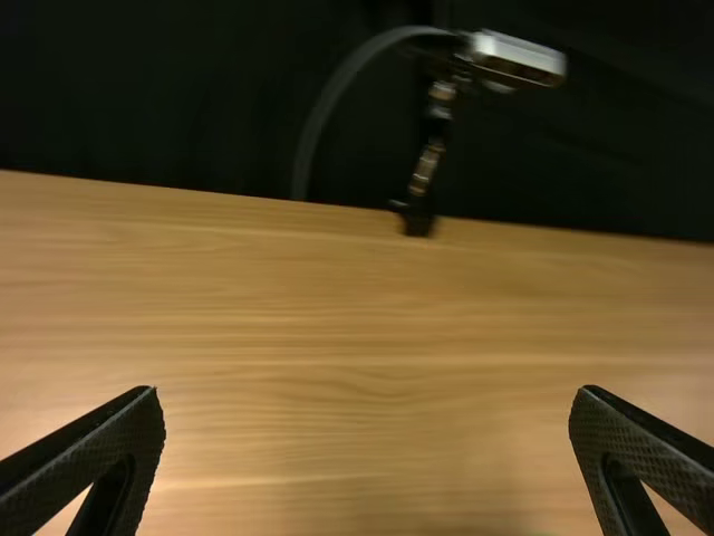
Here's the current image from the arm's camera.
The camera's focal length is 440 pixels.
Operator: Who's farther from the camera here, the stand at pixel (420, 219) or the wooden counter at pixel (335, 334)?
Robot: stand
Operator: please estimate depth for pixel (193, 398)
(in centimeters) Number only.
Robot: 38.0
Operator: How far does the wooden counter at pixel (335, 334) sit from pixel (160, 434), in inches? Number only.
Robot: 15.0
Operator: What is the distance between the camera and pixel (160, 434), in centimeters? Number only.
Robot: 8.1
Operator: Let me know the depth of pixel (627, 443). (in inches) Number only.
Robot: 2.6
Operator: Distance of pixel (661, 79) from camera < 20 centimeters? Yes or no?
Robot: no
